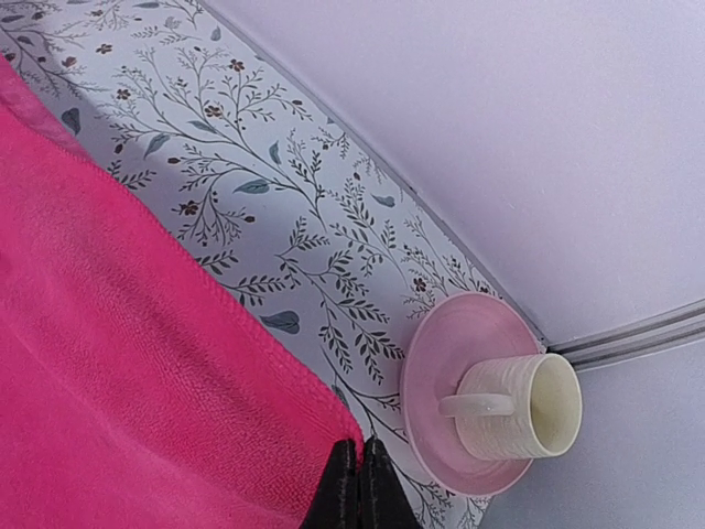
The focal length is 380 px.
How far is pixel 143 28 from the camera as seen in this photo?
31.0 cm

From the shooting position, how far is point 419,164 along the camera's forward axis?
39.7cm

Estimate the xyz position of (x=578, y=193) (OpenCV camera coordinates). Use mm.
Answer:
(214, -65, 311)

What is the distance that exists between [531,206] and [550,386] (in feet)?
0.58

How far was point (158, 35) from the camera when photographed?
1.035ft

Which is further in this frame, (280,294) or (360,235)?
(360,235)

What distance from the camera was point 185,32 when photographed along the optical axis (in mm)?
334

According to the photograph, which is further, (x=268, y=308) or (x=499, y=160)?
(x=499, y=160)

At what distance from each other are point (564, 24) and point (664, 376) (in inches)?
14.39

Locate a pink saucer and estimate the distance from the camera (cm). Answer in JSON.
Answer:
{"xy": [436, 364], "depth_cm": 32.8}

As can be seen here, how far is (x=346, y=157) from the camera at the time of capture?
1.228 feet

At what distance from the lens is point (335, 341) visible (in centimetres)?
29.8

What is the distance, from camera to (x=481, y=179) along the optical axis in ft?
1.20

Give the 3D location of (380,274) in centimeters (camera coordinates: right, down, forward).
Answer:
(2.4, 1.2, 34.3)

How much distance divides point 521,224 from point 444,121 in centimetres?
13.5

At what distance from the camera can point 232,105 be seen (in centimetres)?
33.1

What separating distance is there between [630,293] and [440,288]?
0.732 ft

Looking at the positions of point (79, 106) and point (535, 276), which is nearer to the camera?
point (79, 106)
